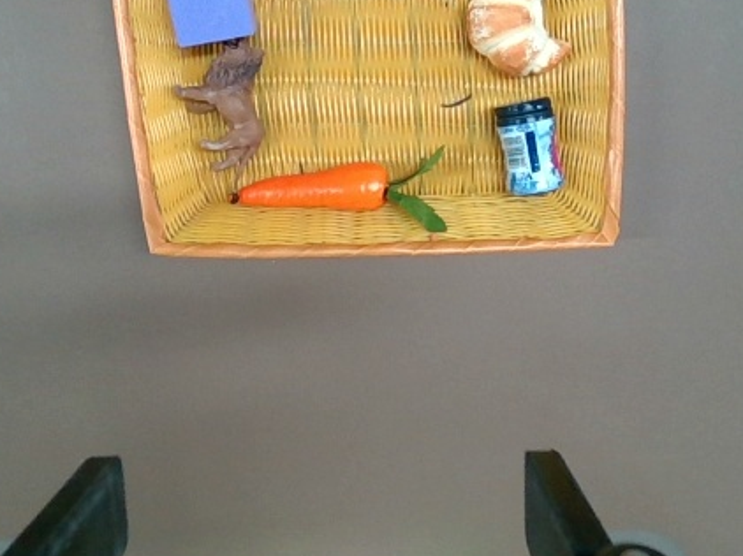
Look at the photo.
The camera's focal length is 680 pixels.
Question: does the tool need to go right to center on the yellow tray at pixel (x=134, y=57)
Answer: no

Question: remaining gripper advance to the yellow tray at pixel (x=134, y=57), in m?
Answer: Looking down the gripper's axis, the fingertips are behind the yellow tray at pixel (x=134, y=57) by 0.387 meters.

